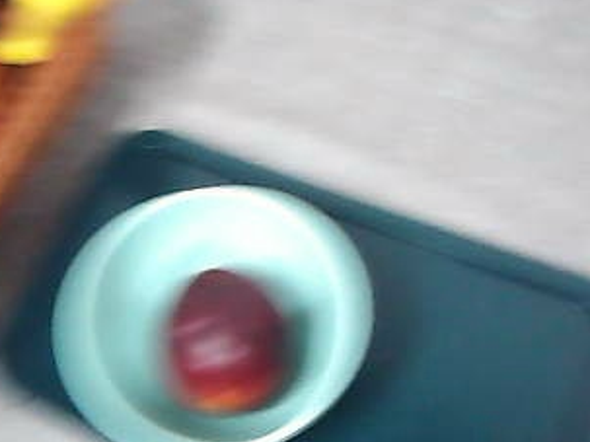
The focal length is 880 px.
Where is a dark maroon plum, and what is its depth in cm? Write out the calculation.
Position in the image: (226, 339)
Opposite edges: (226, 271), (226, 411)
Apparent size = 411 − 271 = 140 px
Physical size ≈ 5.8 cm
Depth = focal length × physical size ÷ apparent size = 880 × 5.8 ÷ 140 = 36.5 cm
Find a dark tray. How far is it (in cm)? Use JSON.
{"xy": [470, 437], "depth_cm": 37.3}
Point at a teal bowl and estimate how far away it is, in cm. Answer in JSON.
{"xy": [121, 308], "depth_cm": 39.0}
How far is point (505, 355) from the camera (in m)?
0.384
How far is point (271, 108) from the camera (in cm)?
46.4
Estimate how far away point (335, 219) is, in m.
0.428
